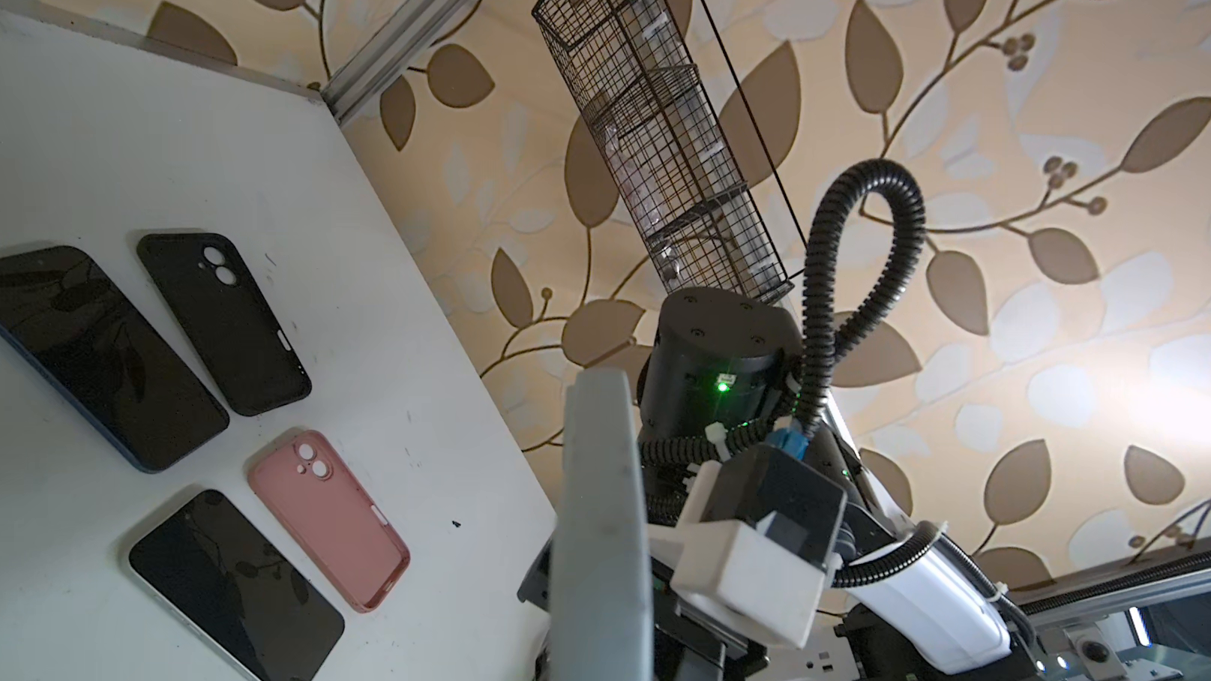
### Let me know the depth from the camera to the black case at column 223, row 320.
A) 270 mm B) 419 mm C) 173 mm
B)

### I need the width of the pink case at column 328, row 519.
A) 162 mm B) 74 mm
B)

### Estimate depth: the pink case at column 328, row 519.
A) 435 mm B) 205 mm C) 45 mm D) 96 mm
A)

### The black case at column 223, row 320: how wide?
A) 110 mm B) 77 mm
B)

